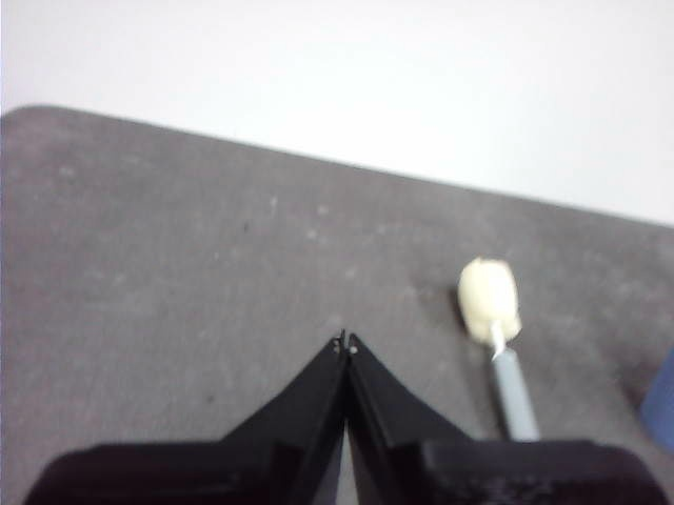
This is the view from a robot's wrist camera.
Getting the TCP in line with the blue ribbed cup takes 26.2 centimetres right and 18.7 centimetres down.
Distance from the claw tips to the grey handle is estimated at 28.9 centimetres.
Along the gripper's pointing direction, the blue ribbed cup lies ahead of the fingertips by 21.9 centimetres.
